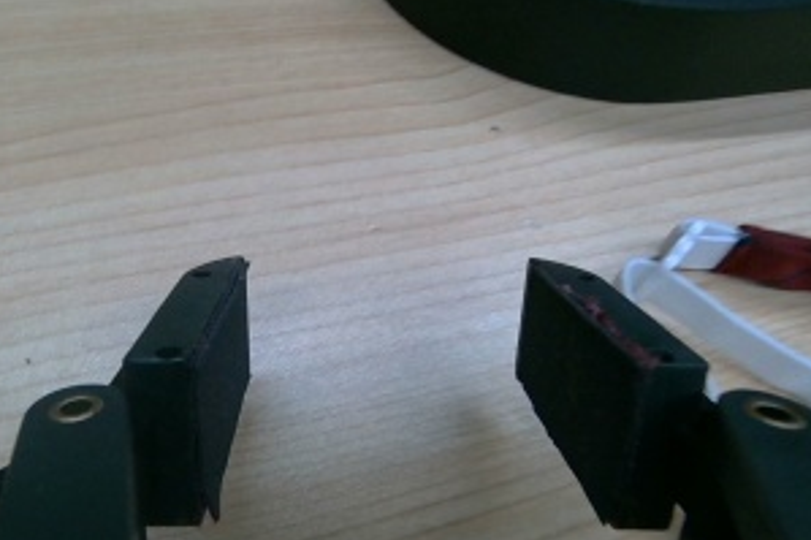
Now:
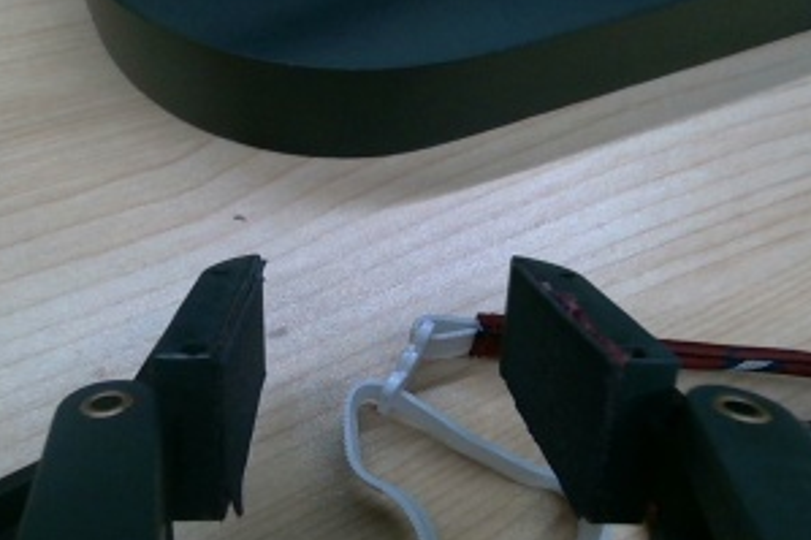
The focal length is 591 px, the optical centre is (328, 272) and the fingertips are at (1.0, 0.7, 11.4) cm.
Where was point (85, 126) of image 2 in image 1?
[354, 36]
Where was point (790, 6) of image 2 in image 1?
out of view
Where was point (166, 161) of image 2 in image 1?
[428, 75]
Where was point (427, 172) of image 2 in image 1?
[663, 122]
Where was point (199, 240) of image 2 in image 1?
[460, 140]
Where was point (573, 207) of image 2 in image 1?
[803, 172]
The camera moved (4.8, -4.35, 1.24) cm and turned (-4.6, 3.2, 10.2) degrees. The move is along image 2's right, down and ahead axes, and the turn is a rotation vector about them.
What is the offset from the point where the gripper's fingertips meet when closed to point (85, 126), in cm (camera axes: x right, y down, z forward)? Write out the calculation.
In image 1: (354, 36)
Lens distortion: small
Without the rotation = (354, 36) rotated by (4.6, -3.2, -10.2) degrees = (273, -19)
Disparity in x = 273 − 85 = 188 px
Pixels from centre = 273 − 328 = -55 px
Depth = (focal length × move right − pixels from centre × move ahead) / disparity = (591 × 4.8 − (-55) × 1.24) / 188 = (2836.8 − (-68.2)) / 188 = 2905 / 188 = 15.5 cm
Right of the camera = (x − centre x) × depth / focal length = (85 − 328) × 15.5 / 591 = -6.4 cm
Down from the camera = (y − centre y) × depth / focal length = (126 − 272) × 15.5 / 591 = -3.8 cm
From the fingertips = (right, down, depth) − fingertips = (-6.4, -3.8, 15.5) − (1.0, 0.7, 11.4) = (-7.4, -4.5, 4.1) cm
Between the fingers? no
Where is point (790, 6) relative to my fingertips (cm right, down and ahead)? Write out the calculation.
In image 1: out of view, so can't triangulate
Depth by eye ≈ 15.7 cm
Right of the camera = (x − centre x) × depth / focal length = (790 − 328) × 15.7 / 591 = 12.3 cm
Down from the camera = (y − centre y) × depth / focal length = (6 − 272) × 15.7 / 591 = -7.1 cm
From the fingertips = (right, down, depth) − fingertips = (12.3, -7.1, 15.7) − (1.0, 0.7, 11.4) = (11.3, -7.8, 4.3) cm
Between the fingers? no
